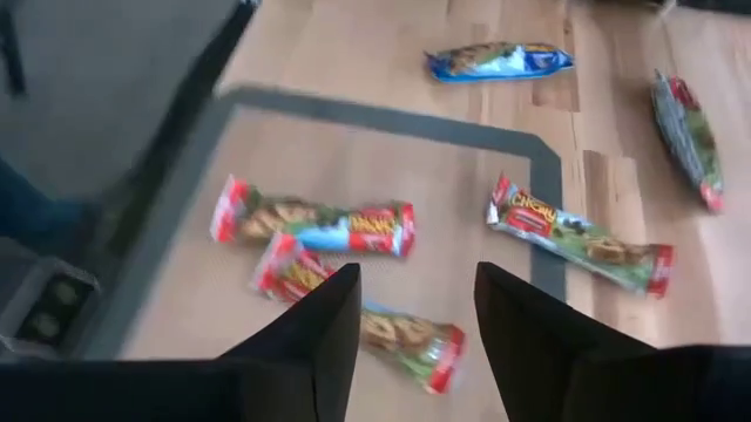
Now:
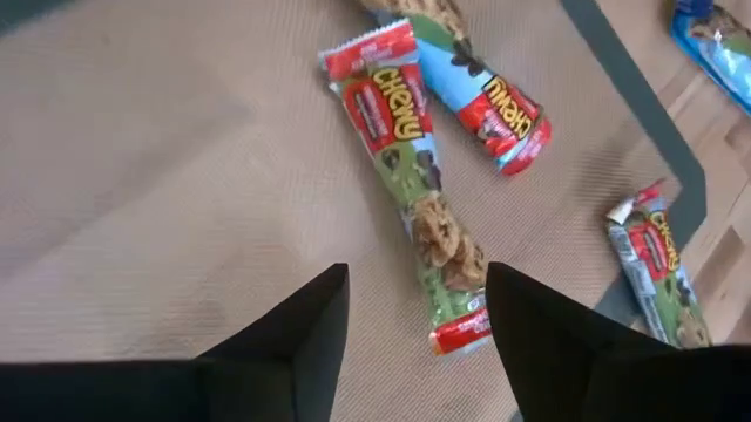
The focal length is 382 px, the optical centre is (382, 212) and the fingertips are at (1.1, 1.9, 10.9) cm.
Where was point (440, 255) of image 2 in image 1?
[389, 343]
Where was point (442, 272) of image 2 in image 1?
[400, 351]
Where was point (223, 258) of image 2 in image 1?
out of view
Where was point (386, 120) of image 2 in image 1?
[305, 291]
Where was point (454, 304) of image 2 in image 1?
[424, 363]
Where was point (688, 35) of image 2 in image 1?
[453, 73]
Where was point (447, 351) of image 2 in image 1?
[445, 390]
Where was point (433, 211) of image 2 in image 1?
[366, 323]
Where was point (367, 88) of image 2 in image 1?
[286, 283]
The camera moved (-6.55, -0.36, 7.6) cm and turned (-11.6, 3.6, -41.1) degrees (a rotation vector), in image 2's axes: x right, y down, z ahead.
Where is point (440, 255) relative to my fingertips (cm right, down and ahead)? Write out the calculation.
In image 1: (389, 343)
Lens distortion: small
Without the rotation = (389, 343) rotated by (11.6, -3.6, 41.1) degrees = (308, 233)
Shift in x = 308 − 440 = -132 px
Pixels from centre = 308 − 382 = -74 px
Depth = (focal length × move right − pixels from centre × move ahead) / shift = (382 × (-6.55) − (-74) × 7.6) / (-132) = (-2502.1 − (-562.4)) / (-132) = -1939.7 / (-132) = 14.7 cm
Right of the camera = (x − centre x) × depth / focal length = (440 − 382) × 14.7 / 382 = 2.2 cm
Down from the camera = (y − centre y) × depth / focal length = (255 − 212) × 14.7 / 382 = 1.7 cm
From the fingertips = (right, down, depth) − fingertips = (2.2, 1.7, 14.7) − (1.1, 1.9, 10.9) = (1.1, -0.2, 3.8) cm
Between the fingers? no
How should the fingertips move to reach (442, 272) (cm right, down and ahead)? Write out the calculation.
In image 1: (400, 351)
Lens distortion: small
Without the rotation = (400, 351) rotated by (11.6, -3.6, 41.1) degrees = (312, 246)
Shift in x = 312 − 442 = -130 px
Pixels from centre = 312 − 382 = -70 px
Depth = (focal length × move right − pixels from centre × move ahead) / shift = (382 × (-6.55) − (-70) × 7.6) / (-130) = (-2502.1 − (-532)) / (-130) = -1970.1 / (-130) = 15.2 cm
Right of the camera = (x − centre x) × depth / focal length = (442 − 382) × 15.2 / 382 = 2.4 cm
Down from the camera = (y − centre y) × depth / focal length = (272 − 212) × 15.2 / 382 = 2.4 cm
From the fingertips = (right, down, depth) − fingertips = (2.4, 2.4, 15.2) − (1.1, 1.9, 10.9) = (1.3, 0.5, 4.3) cm
Between the fingers? no
